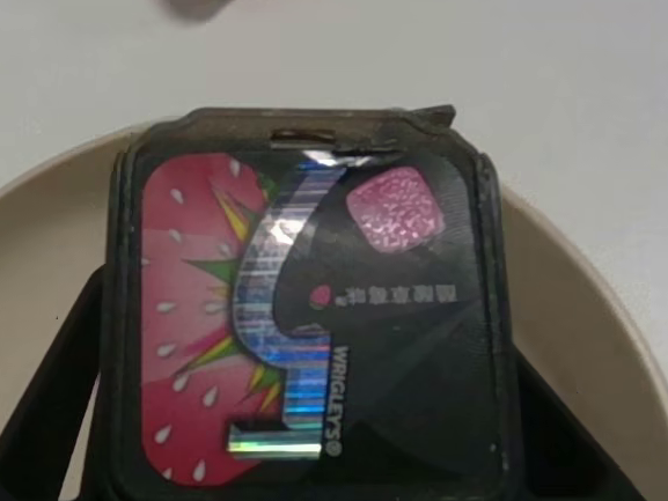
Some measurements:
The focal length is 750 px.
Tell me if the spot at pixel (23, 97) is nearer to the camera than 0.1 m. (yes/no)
no
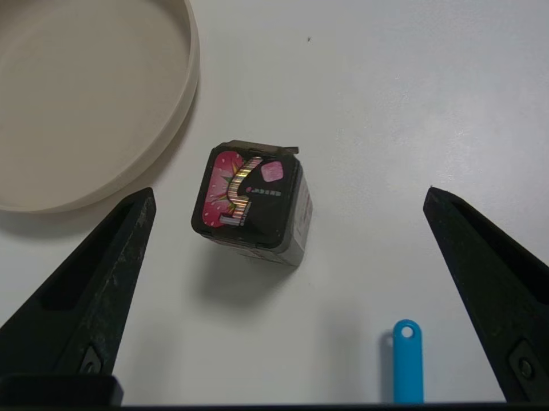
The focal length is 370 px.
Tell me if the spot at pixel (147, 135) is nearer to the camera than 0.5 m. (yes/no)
yes
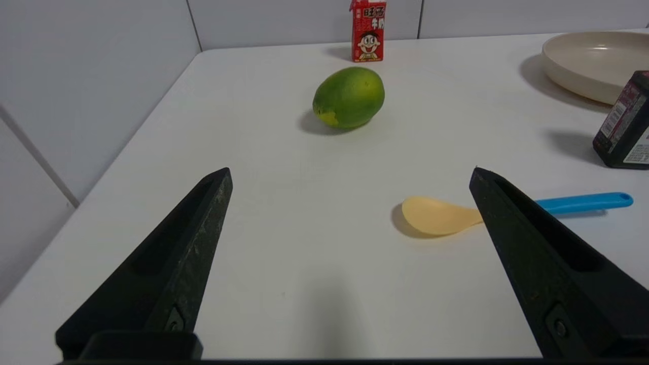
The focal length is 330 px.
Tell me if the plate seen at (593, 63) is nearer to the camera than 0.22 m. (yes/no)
no
